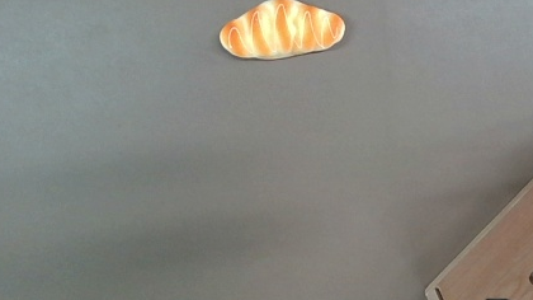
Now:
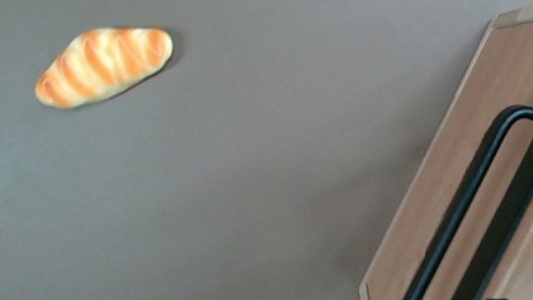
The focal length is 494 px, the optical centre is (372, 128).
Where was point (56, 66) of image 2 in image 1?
[246, 19]
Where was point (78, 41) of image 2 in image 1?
[271, 4]
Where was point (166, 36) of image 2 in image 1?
[343, 23]
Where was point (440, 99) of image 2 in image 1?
out of view
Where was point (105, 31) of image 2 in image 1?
[296, 3]
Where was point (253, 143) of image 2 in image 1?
[380, 136]
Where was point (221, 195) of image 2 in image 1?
[337, 172]
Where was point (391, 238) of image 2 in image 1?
[472, 255]
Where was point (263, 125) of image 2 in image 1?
[394, 124]
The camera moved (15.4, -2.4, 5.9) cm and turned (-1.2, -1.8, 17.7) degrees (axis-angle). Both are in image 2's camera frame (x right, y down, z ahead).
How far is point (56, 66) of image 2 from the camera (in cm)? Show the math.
In image 1: (246, 19)
Lens distortion: small
With the camera's turn undone = (246, 19) rotated by (1.2, 1.8, -17.7) degrees = (233, 50)
Parallax in x = 233 − 56 = 177 px
Pixels from centre = 233 − 372 = -139 px
Depth = (focal length × move right − pixels from centre × move ahead) / parallax = (494 × 15.4 − (-139) × 5.9) / 177 = (7607.6 − (-820.1)) / 177 = 8427.7 / 177 = 47.6 cm
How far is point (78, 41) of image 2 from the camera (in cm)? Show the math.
In image 1: (271, 4)
Lens distortion: small
With the camera's turn undone = (271, 4) rotated by (1.2, 1.8, -17.7) degrees = (252, 28)
Parallax in x = 252 − 78 = 174 px
Pixels from centre = 252 − 372 = -120 px
Depth = (focal length × move right − pixels from centre × move ahead) / parallax = (494 × 15.4 − (-120) × 5.9) / 174 = (7607.6 − (-708)) / 174 = 8315.6 / 174 = 47.8 cm
